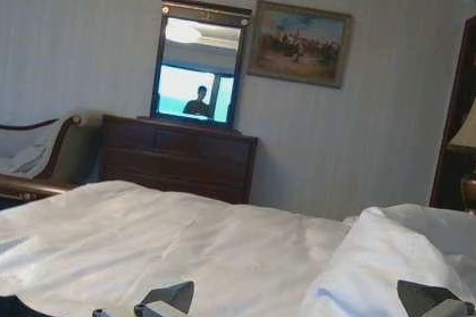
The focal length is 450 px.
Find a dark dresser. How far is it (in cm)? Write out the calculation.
Position in the image: (165, 156)
Edge pixels: (103, 146), (252, 170)
Apparent span = sqrt((252 - 103)^2 + (170 - 146)^2) = 151 px
Physical span ≈ 113.0 cm
Distance = focal length * physical span / apparent span = 450 * 113.0 / 151 = 336.8 cm
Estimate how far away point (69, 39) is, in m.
3.714
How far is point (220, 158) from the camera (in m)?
3.372
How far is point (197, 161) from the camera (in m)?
3.374
